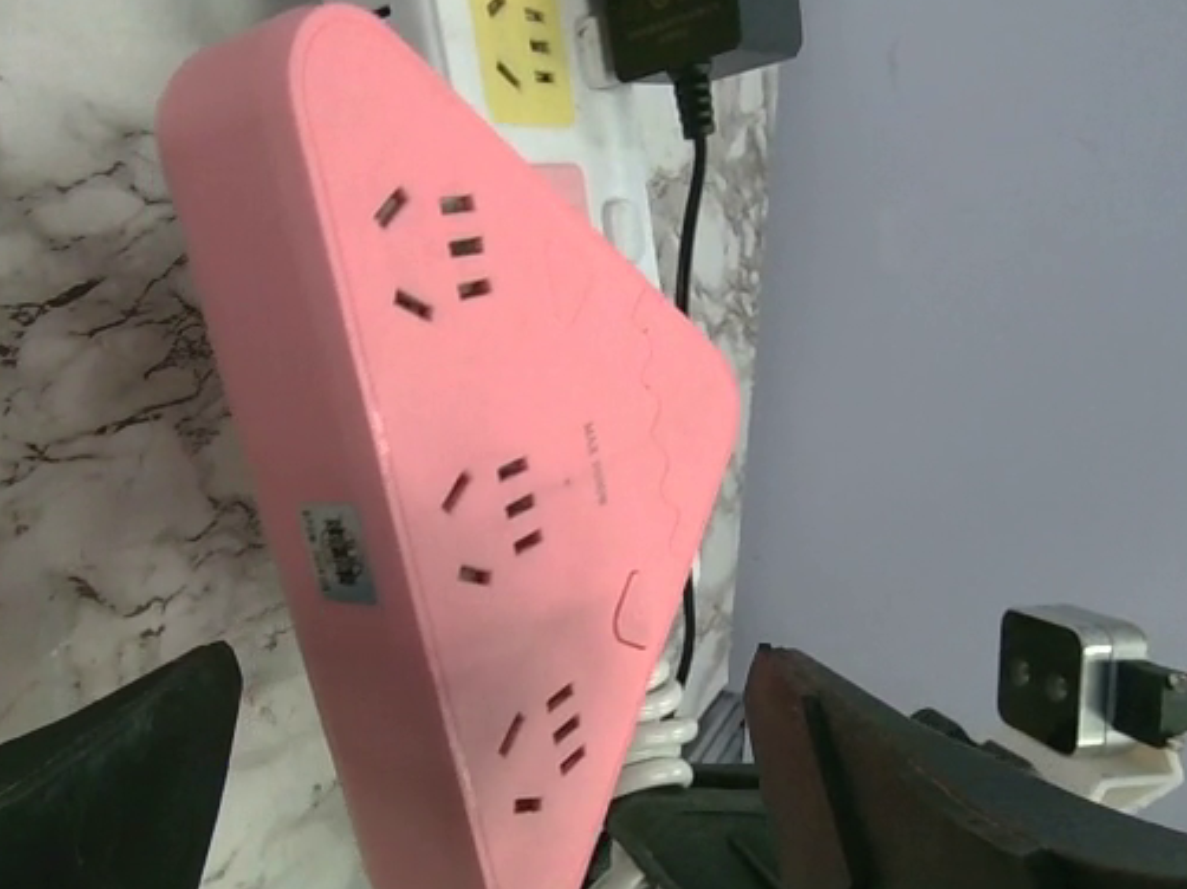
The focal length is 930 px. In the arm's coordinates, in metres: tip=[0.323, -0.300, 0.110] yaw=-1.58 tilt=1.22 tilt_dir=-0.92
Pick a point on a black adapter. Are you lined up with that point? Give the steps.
Black adapter: at (670, 20)
Going straight down, the gripper lands at: (497, 667)
Offset right in the picture ≈ 0.101 m
Offset up in the picture ≈ 0.120 m
Picture right, in the arm's axes = (cos(yaw), sin(yaw)) = (cos(-1.58), sin(-1.58)) = (-0.009, -1.000)
Picture up, in the arm's axes = (-sin(yaw), cos(yaw)) = (1.000, -0.009)
Move = offset right × picture right + offset up × picture up = 0.101 × (-0.009, -1.000) + 0.120 × (1.000, -0.009) = (0.119, -0.102) m
Goal = tip + move = (0.323, -0.300) + (0.119, -0.102) = (0.442, -0.402) m
Length of the move = √(0.119² + (-0.102)²) = 0.157 m
Lined up (within 0.02 m)? 0.157 ≥ 0.02, so no
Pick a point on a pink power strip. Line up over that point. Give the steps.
Pink power strip: at (488, 426)
Going straight down, the gripper lands at: (497, 667)
Offset right in the picture ≈ 0.001 m
Offset up in the picture ≈ 0.039 m
Picture right, in the arm's axes = (cos(yaw), sin(yaw)) = (cos(-1.58), sin(-1.58)) = (-0.009, -1.000)
Picture up, in the arm's axes = (-sin(yaw), cos(yaw)) = (1.000, -0.009)
Move = offset right × picture right + offset up × picture up = 0.001 × (-0.009, -1.000) + 0.039 × (1.000, -0.009) = (0.039, -0.001) m
Goal = tip + move = (0.323, -0.300) + (0.039, -0.001) = (0.362, -0.301) m
Length of the move = √(0.039² + (-0.001)²) = 0.039 m
Already lined up (within 0.02 m)? 0.039 ≥ 0.02, so no
